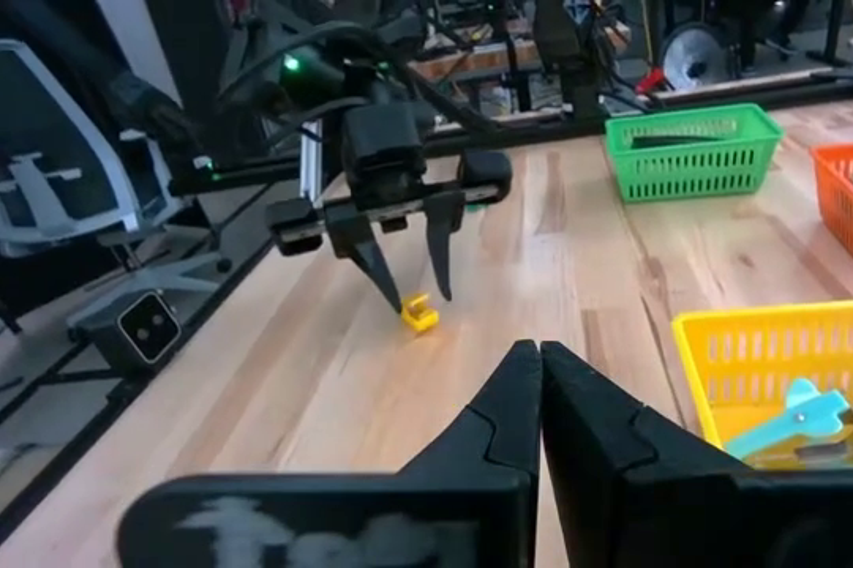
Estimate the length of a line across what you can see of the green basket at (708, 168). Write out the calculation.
Physical size ≈ 13.9 cm
Edge pixels: (612, 159), (775, 146)
Apparent size = √((775 − 612)² + (159 − 146)²) = 164 px
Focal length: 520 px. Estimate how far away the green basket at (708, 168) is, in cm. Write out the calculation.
Distance = focal length × physical size / apparent size = 520 × 13.9 / 164 = 44.1 cm
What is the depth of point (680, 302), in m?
0.354
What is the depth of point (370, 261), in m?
0.363
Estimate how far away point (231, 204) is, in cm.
291.6
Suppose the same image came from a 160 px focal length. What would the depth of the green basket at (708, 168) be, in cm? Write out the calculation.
Distance = focal length × physical size / apparent size = 160 × 13.9 / 164 = 13.6 cm
